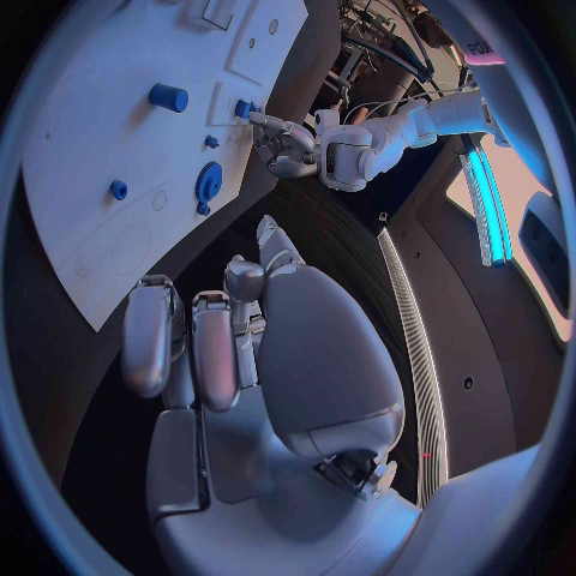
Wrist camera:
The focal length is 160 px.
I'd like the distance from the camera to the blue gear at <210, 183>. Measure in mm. It's 231 mm away.
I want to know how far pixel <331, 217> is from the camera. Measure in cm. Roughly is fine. It's roughly 203 cm from the lens.
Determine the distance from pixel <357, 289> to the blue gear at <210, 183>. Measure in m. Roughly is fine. Estimated: 1.48 m.
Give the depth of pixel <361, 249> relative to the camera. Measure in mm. Close to 2131 mm.
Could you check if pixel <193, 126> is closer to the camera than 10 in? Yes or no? Yes
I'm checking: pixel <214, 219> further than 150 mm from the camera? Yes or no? Yes
